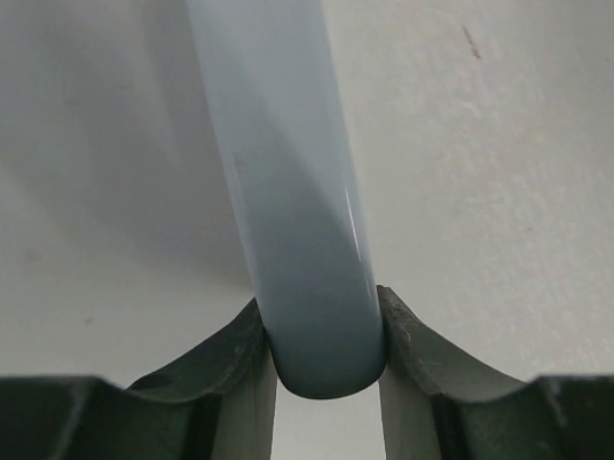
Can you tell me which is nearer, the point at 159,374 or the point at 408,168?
the point at 159,374

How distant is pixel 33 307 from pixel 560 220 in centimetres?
17.9

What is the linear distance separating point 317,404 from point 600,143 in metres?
0.136

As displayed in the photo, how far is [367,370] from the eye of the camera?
115 millimetres

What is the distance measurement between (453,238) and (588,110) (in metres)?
0.059

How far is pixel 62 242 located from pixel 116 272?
0.018m

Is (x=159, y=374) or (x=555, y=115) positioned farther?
(x=555, y=115)

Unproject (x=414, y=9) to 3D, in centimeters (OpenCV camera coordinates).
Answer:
(3.0, -6.2, 12.7)

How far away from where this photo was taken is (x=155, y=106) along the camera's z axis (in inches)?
5.15

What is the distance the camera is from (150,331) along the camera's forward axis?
154 mm

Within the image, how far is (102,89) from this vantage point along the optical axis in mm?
129

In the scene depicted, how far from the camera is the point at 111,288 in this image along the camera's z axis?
0.148 meters

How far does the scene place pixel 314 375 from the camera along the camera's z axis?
11.5cm

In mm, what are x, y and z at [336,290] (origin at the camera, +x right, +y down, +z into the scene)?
(7, 15, 110)

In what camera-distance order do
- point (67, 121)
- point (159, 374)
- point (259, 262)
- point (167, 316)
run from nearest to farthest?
point (159, 374)
point (259, 262)
point (67, 121)
point (167, 316)

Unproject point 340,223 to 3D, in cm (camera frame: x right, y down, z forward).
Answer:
(0.8, -0.1, 10.7)

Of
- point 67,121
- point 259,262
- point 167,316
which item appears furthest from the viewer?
point 167,316

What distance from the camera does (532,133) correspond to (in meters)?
0.140

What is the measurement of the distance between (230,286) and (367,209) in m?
0.052

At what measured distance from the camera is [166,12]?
4.86 inches

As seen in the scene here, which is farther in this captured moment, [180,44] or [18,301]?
[18,301]

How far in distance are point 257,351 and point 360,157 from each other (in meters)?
0.068

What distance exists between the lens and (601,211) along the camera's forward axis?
0.151m
